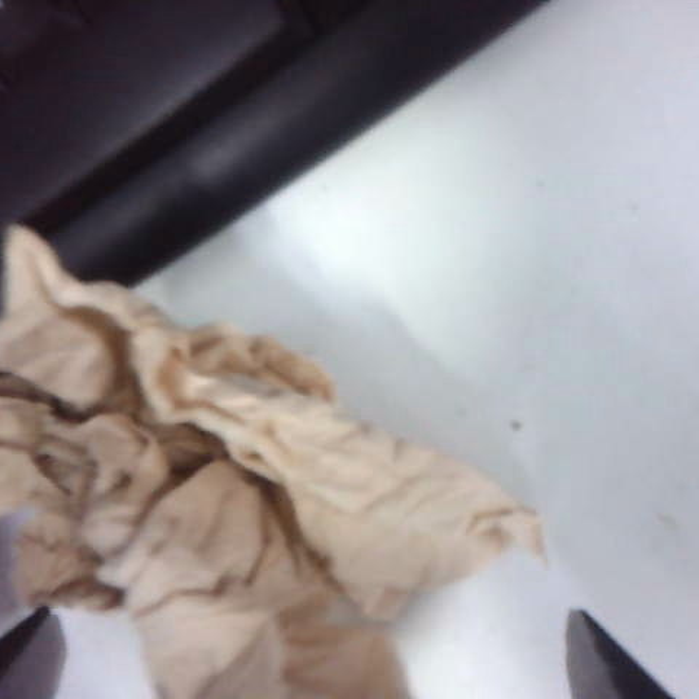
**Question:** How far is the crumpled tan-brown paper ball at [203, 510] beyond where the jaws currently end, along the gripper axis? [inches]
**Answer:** Roughly 0.5in.

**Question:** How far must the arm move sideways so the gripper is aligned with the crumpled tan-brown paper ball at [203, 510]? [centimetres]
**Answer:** From here, 1.8cm left.

